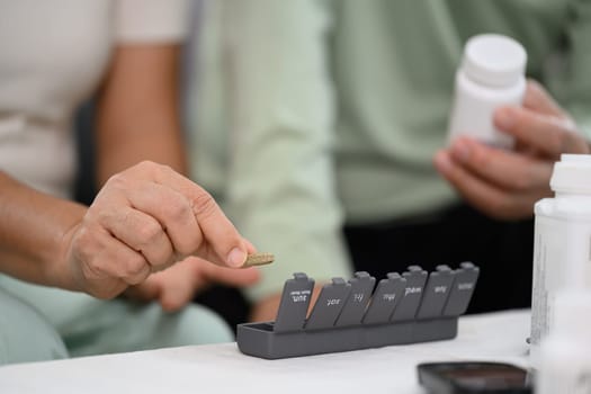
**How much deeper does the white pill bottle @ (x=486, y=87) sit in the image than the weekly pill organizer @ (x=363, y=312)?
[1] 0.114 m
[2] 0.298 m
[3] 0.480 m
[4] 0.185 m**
4

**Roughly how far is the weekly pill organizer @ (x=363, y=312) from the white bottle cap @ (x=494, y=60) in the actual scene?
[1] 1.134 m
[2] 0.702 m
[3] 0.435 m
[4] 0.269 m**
4

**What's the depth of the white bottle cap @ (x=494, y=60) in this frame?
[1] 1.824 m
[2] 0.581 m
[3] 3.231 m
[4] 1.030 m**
4

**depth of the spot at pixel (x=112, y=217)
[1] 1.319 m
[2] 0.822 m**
2

